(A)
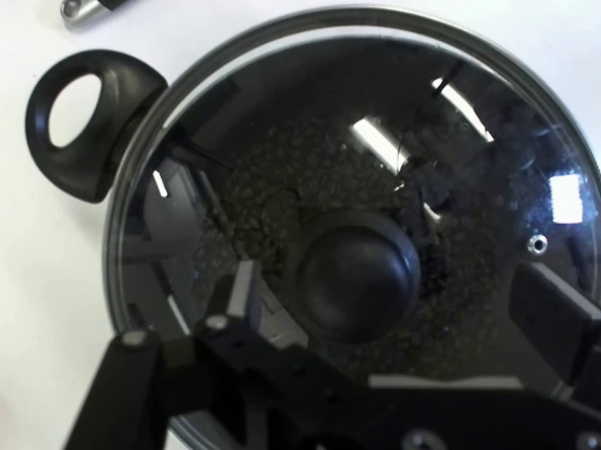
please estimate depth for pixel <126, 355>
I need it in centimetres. 10.1 centimeters.
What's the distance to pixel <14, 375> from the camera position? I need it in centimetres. 35.7 centimeters.
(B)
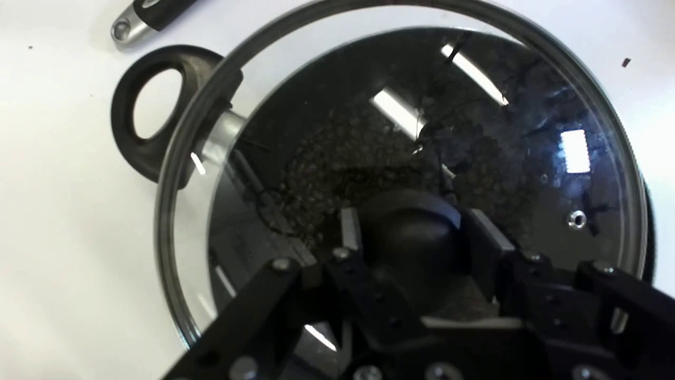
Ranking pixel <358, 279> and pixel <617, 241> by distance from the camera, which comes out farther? Pixel <617, 241>.
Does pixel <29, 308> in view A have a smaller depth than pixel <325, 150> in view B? No.
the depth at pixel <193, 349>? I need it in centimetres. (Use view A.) 11.3 centimeters.
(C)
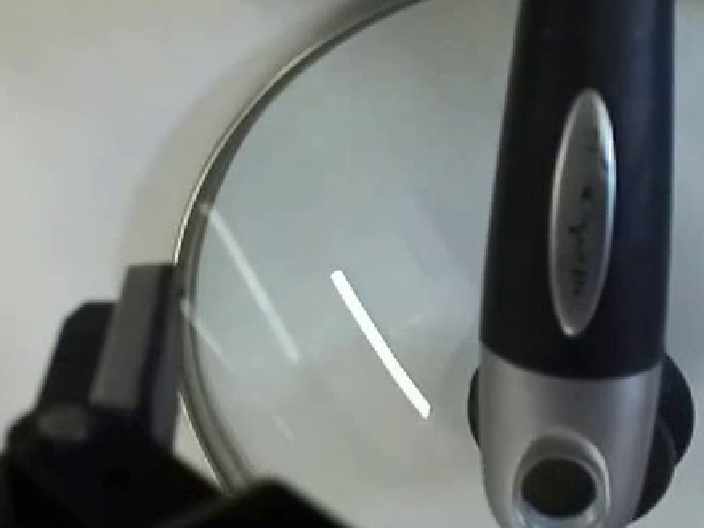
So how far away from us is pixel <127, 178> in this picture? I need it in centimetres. 35.7 centimeters.
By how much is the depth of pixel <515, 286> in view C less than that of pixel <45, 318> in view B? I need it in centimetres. 13.8 centimeters.
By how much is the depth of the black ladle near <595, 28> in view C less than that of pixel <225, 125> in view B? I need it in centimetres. 3.5 centimeters.
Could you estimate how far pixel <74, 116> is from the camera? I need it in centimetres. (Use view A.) 35.6 centimeters.
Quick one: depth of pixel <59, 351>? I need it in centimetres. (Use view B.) 33.3 centimeters.
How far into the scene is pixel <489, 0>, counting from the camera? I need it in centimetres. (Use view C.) 31.5 centimeters.
